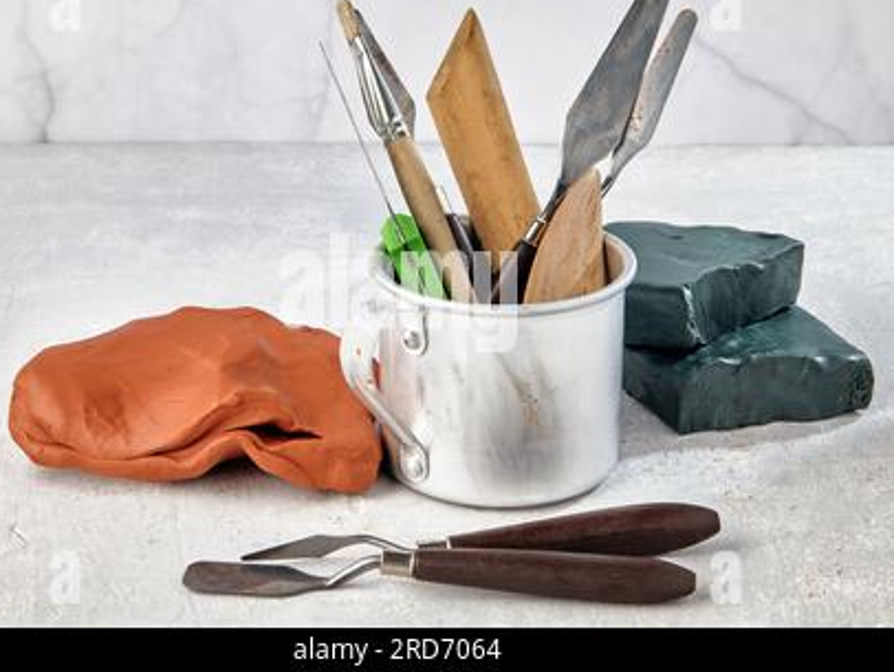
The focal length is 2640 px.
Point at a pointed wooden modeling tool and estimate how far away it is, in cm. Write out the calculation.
Location: (481, 139)
Endpoints: (467, 12), (509, 250)
Size in pixels = √((509 - 467)² + (250 - 12)²) = 242 px
True size ≈ 8.6 cm
Distance = focal length × true size / size in pixels = 2640 × 8.6 / 242 = 93.8 cm
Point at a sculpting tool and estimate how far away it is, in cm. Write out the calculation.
Location: (395, 223)
Endpoints: (320, 42), (430, 296)
Size in pixels = √((430 - 320)² + (296 - 42)²) = 277 px
True size ≈ 9.7 cm
Distance = focal length × true size / size in pixels = 2640 × 9.7 / 277 = 92.4 cm
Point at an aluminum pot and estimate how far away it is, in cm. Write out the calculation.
Location: (494, 388)
Endpoints: (349, 384), (619, 393)
Size in pixels = √((619 - 349)² + (393 - 384)²) = 270 px
True size ≈ 9.4 cm
Distance = focal length × true size / size in pixels = 2640 × 9.4 / 270 = 91.9 cm
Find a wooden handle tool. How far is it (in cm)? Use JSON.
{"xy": [401, 146], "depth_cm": 91.4}
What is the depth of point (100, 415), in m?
0.95
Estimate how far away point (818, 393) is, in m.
0.99
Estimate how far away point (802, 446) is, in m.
0.98
